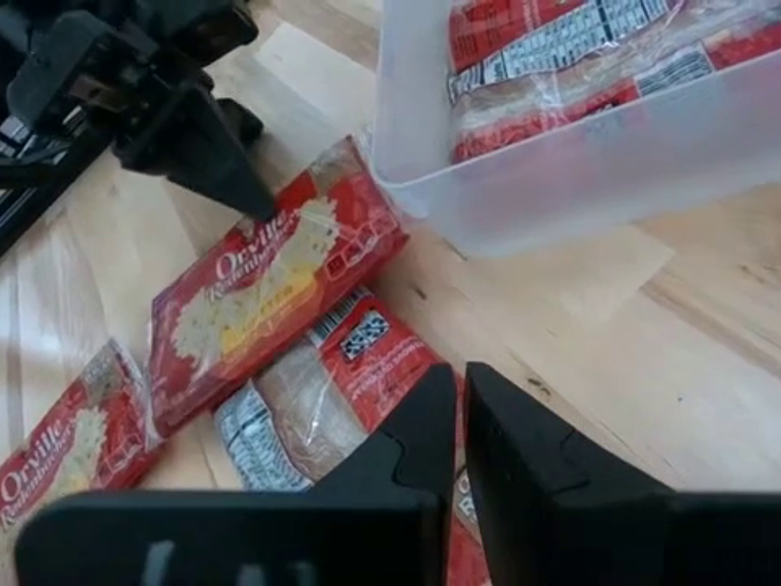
Operator: If the nutrition label located at (596, 25) were pushed sideways toward the image's nearest edge, would it go left or right?
Robot: Right
Operator: If I exchange the positions of the nutrition label located at (596, 25) and the barcode strip located at (322, 331), which way does the barcode strip located at (322, 331) travel in this photo, left or right?
Robot: Right
Operator: Which of left or right would make the claim 'the barcode strip located at (322, 331) isn't on the gripper's ___' the truth, judging by the camera view?
Robot: Right
